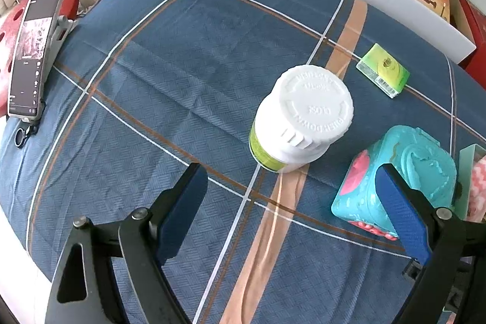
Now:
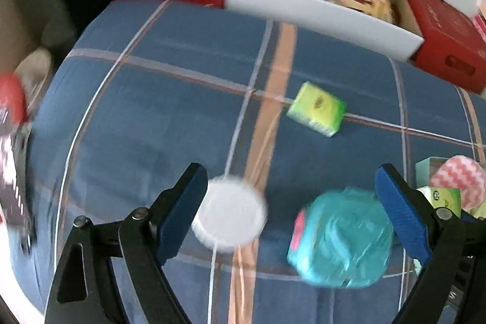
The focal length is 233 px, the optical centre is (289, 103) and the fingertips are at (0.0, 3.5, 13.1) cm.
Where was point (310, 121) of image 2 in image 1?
[376, 77]
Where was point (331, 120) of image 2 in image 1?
[396, 82]
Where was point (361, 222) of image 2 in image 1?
[432, 161]
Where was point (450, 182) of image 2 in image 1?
out of view
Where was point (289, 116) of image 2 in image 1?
[357, 67]
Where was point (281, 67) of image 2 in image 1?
[353, 28]
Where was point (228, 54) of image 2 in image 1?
[305, 4]
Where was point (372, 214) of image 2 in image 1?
[440, 158]
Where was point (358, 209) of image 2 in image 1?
[430, 149]
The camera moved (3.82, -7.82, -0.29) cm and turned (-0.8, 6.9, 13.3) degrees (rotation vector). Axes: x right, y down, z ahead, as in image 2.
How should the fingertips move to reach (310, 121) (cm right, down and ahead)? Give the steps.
Same point in image 1: (376, 77)
Lens distortion: small
Corrected for the turn = (376, 77) rotated by (0.8, -6.9, -13.3) degrees = (337, 59)
Parallax in y = 59 - 121 = -62 px
Pixels from centre = 59 - 103 = -44 px
Depth = (focal length × move down - pixels from centre × move ahead) / parallax = (233 × (-7.82) - (-44) × (-0.29)) / (-62) = (-1822.06 - 12.76) / (-62) = -1834.82 / (-62) = 29.6 cm
Right of the camera = (x - centre x) × depth / focal length = (310 - 289) × 29.6 / 233 = 2.7 cm
Down from the camera = (y - centre y) × depth / focal length = (121 - 103) × 29.6 / 233 = 2.3 cm
Offset = (right, down, depth) - fingertips = (2.7, 2.3, 29.6) - (0.0, 3.5, 13.1) = (2.7, -1.2, 16.5) cm
Would closing now pinch that exact spot? no
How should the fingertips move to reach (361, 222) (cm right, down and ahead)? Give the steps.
Same point in image 1: (432, 161)
Lens distortion: too large to triangulate
Depth ≈ 16.6 cm
Right of the camera ≈ 5.9 cm
Down from the camera ≈ 9.7 cm
Offset = (right, down, depth) - fingertips = (5.9, 9.7, 16.6) - (0.0, 3.5, 13.1) = (5.9, 6.2, 3.5) cm
Would closing now pinch that exact spot? no
